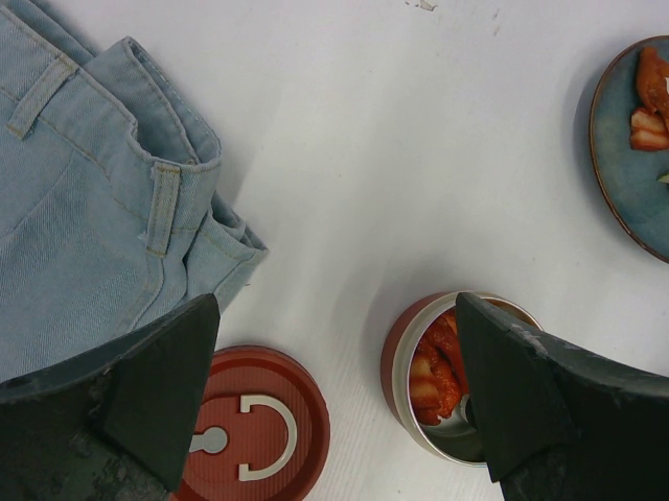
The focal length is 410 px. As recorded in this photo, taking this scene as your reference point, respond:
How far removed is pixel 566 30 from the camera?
14.63 inches

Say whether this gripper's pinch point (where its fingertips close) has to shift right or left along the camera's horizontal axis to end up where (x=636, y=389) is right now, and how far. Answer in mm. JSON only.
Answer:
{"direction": "right", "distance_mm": 49}

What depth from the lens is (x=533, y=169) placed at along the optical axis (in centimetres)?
34.9

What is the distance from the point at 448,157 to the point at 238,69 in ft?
0.58

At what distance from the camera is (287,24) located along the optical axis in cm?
31.5

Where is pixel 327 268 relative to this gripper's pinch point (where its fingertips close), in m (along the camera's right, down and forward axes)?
(-0.007, -0.005, 0.154)

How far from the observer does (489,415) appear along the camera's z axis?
0.12 m

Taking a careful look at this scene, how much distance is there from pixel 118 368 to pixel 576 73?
43.0 cm

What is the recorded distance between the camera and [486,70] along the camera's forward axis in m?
0.35

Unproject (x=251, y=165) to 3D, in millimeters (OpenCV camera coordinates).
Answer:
(-65, -62, 298)

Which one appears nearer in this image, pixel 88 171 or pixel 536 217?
pixel 88 171

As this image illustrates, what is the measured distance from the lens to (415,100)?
1.089 feet

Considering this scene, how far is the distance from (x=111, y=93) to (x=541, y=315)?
0.36 meters

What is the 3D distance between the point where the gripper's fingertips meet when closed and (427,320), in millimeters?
134

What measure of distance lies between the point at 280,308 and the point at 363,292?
6.2 cm

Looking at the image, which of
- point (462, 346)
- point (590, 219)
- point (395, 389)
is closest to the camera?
point (462, 346)

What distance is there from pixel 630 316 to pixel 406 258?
216 mm

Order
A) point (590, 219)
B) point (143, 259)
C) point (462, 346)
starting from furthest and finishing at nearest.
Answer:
point (590, 219) > point (143, 259) > point (462, 346)

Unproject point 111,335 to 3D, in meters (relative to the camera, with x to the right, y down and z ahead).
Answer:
(-0.140, 0.053, 0.247)

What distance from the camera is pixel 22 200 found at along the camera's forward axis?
0.826ft

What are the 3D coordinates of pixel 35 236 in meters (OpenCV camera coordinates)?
(-0.191, -0.008, 0.252)

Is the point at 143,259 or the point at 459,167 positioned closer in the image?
the point at 143,259

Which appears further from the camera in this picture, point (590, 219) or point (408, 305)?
point (590, 219)

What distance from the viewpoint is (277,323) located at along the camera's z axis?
0.29 metres

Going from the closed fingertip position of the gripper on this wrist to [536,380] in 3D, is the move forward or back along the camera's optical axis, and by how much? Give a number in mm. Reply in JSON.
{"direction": "back", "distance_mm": 62}

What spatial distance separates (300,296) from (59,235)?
0.16 m

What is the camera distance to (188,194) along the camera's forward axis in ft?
0.71
